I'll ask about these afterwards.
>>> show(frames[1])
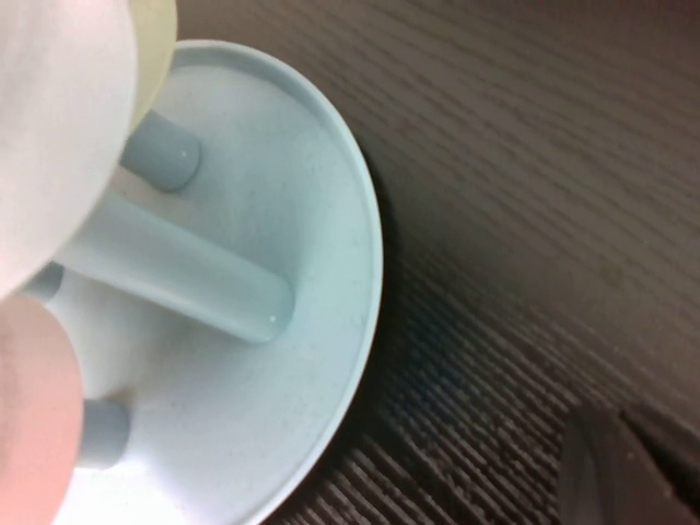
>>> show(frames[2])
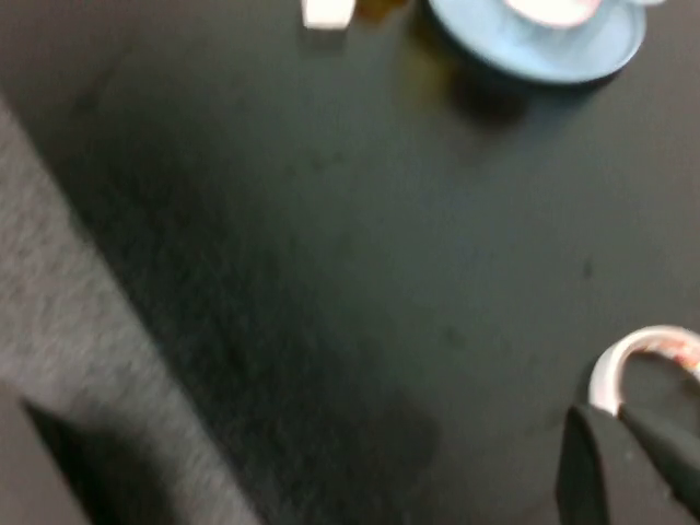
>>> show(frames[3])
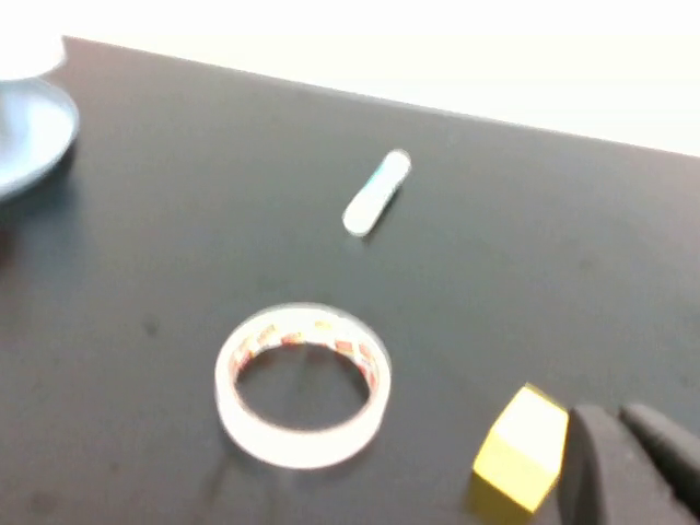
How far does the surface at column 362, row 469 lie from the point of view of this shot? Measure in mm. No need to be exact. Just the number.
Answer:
323
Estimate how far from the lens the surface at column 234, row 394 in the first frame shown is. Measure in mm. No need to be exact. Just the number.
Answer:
212
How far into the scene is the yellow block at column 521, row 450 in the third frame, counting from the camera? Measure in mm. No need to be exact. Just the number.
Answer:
306
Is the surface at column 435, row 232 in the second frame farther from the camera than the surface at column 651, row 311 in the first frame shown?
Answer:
yes
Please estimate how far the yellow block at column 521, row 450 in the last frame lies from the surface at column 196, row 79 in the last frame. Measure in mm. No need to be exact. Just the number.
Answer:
449
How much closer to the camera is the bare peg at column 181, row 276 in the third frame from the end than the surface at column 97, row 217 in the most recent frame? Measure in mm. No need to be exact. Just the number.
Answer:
260
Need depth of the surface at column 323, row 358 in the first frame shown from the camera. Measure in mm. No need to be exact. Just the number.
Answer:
204
